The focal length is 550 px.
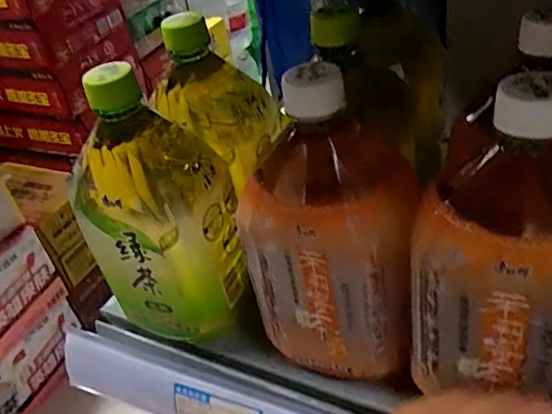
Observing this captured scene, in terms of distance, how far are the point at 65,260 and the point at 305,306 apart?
1.19 metres

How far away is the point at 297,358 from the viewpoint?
0.36 m

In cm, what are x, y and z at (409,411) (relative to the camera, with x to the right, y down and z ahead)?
(7.1, 10.9, 29.2)

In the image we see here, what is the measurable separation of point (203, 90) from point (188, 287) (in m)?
0.15

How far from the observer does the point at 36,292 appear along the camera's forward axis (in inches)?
52.24

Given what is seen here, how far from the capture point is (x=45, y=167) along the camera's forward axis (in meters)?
1.50

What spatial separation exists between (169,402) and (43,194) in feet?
3.83

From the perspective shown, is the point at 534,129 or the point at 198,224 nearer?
the point at 534,129

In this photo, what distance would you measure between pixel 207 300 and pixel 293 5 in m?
0.35

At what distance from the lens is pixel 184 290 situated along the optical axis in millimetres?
364

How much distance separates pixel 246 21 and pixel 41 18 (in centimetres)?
104.5

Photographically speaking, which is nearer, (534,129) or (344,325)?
(534,129)

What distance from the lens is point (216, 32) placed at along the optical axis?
2.06 metres

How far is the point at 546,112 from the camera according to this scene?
0.22m

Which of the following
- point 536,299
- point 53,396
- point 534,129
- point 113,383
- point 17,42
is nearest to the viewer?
point 534,129

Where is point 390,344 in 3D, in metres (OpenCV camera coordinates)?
(0.068, 0.081, 0.323)

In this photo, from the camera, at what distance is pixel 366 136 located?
1.103ft

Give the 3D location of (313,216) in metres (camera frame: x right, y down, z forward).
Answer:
(0.019, 0.005, 0.275)

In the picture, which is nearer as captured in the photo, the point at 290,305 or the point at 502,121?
the point at 502,121

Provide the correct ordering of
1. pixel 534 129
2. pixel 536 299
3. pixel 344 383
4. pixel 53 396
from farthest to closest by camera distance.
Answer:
pixel 53 396
pixel 344 383
pixel 536 299
pixel 534 129

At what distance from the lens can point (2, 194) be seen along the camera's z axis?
126.8cm

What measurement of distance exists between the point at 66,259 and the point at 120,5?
2.183 feet

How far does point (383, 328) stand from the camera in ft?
1.04
